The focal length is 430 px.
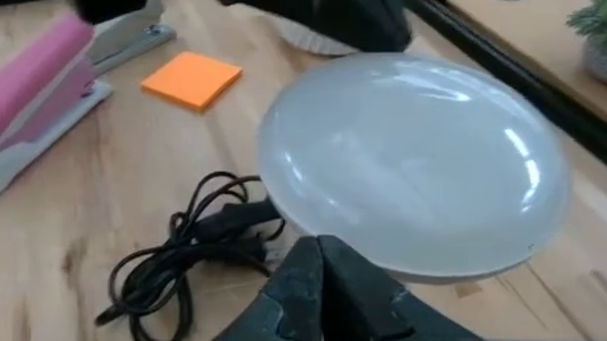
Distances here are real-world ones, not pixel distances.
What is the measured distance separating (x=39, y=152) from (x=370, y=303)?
362 millimetres

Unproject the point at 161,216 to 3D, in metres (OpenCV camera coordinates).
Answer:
(-0.107, 0.034, 0.318)

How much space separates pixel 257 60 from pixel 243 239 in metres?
0.251

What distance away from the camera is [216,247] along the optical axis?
286 mm

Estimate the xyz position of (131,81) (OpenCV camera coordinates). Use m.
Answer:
(-0.178, -0.092, 0.440)

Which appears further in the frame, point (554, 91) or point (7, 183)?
point (554, 91)

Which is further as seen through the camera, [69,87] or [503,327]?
[69,87]

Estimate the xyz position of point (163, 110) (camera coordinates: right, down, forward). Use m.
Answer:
(-0.135, -0.058, 0.409)

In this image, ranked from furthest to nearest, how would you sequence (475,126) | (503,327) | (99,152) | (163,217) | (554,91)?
(554,91) → (99,152) → (163,217) → (503,327) → (475,126)

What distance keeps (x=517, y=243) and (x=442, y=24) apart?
47.4 centimetres

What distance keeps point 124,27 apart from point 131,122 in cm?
12.5

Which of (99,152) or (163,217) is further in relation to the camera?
(99,152)

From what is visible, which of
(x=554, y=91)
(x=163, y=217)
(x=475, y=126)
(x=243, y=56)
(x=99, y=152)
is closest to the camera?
(x=475, y=126)

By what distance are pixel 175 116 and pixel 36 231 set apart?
0.157 m

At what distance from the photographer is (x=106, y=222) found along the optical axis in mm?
310

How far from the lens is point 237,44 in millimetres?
503

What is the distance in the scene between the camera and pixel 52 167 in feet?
1.139

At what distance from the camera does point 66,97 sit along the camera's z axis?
0.367 m

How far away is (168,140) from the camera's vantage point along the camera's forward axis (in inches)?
14.88

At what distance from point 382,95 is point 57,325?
237mm

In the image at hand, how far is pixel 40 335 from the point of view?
0.247 metres

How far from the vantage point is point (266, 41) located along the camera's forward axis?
511 mm

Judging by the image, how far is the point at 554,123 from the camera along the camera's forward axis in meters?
0.422
